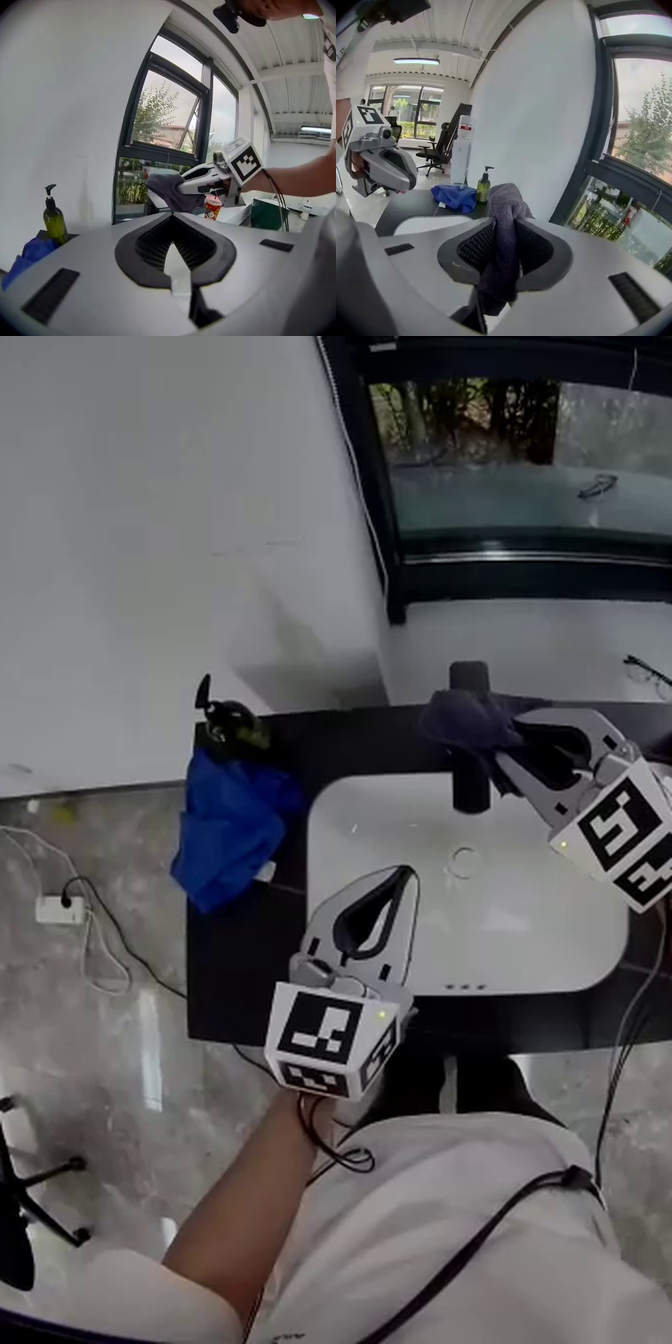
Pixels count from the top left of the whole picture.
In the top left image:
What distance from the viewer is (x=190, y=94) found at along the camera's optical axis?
36.05 inches

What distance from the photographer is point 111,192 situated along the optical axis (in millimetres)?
382

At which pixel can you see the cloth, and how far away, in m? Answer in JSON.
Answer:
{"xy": [167, 187], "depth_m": 0.233}

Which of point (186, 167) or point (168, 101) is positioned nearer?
point (168, 101)

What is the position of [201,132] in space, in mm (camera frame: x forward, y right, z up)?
(957, 342, 365)

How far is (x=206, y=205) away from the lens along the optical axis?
474mm

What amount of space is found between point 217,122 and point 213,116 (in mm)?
138

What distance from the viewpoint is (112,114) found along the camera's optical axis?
338 mm

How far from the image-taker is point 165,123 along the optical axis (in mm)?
826

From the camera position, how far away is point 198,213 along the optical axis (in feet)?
3.793

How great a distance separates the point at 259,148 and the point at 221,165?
250.0 cm

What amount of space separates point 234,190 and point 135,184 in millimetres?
789

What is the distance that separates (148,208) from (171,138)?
2.349 feet

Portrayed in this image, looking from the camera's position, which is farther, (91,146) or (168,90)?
(168,90)

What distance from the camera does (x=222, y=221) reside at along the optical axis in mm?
1040

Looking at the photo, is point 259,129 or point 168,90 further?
point 259,129

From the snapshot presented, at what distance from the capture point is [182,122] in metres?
0.911

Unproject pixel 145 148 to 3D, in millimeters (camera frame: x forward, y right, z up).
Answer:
(690, -167, 143)
